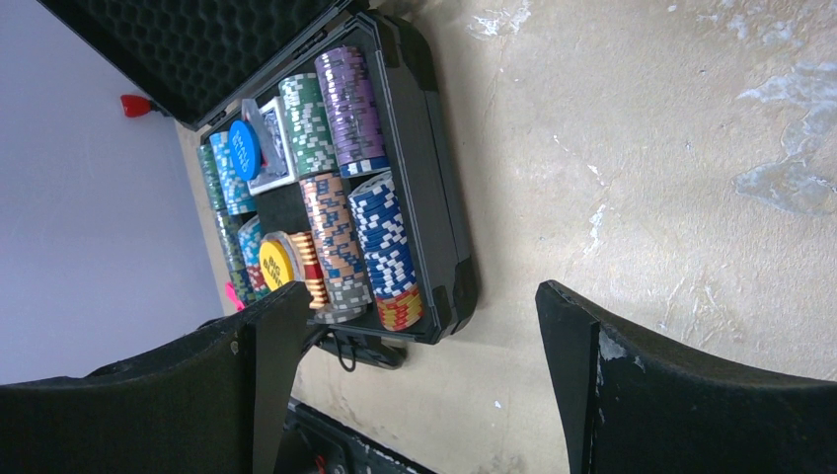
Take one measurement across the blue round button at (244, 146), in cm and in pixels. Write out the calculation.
Real size ~ 4.7 cm
Edges: (240, 121), (251, 179)
Apparent size = sqrt((251 - 240)**2 + (179 - 121)**2) = 59 px
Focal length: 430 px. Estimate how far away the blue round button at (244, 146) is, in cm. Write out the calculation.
Distance = focal length * real size / apparent size = 430 * 4.7 / 59 = 34.3 cm
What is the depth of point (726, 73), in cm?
17.8
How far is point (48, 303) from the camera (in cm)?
61.3
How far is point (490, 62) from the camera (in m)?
0.26
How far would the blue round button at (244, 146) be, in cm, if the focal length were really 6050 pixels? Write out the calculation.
Distance = focal length * real size / apparent size = 6050 * 4.7 / 59 = 481.9 cm
